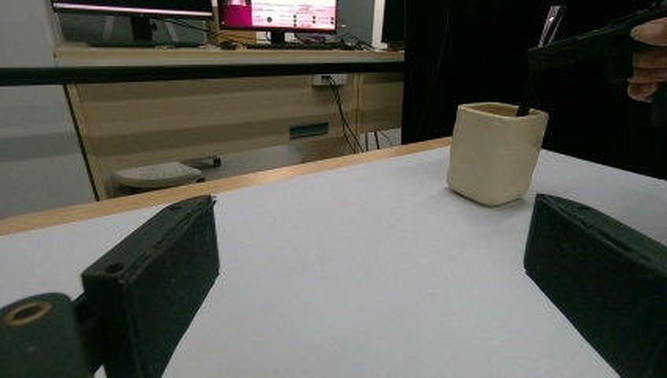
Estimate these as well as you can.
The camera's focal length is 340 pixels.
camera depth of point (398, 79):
1.77 meters
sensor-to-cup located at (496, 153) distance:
0.38 meters
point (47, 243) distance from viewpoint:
0.31 meters
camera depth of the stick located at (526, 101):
0.39 meters
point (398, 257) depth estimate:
0.31 meters
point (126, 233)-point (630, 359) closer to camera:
point (630, 359)
